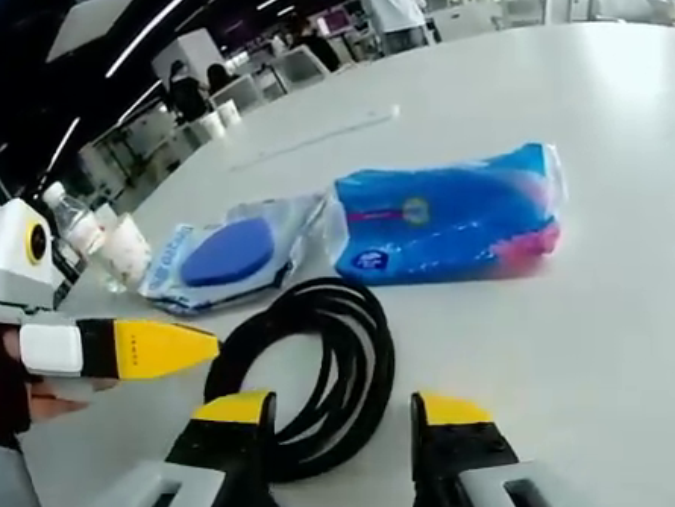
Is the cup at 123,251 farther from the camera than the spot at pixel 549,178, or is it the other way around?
The cup at 123,251

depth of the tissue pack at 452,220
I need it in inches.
7.2 in

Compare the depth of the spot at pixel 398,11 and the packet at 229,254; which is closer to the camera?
The packet at 229,254

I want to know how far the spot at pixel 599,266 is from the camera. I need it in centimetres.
12.0 cm

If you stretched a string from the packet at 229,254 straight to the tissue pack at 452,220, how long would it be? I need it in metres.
0.185 m

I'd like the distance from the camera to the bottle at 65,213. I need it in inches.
11.7 in

